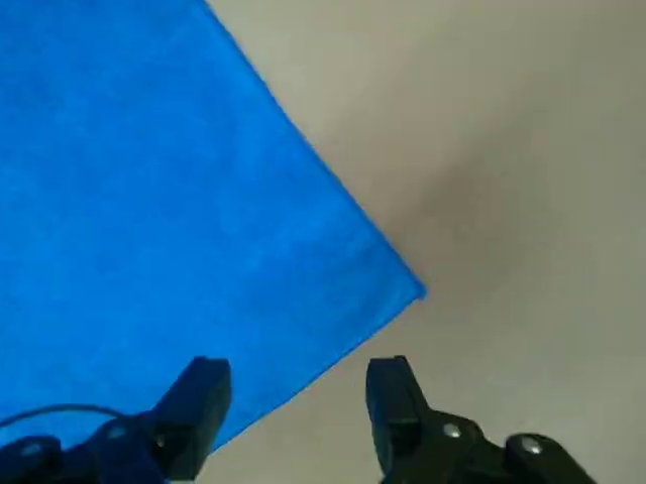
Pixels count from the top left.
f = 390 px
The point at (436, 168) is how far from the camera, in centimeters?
25.0

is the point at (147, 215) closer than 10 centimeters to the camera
No

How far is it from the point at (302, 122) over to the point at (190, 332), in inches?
6.4

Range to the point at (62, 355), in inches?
10.8

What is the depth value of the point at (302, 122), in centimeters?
23.9

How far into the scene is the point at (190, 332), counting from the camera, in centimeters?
27.5

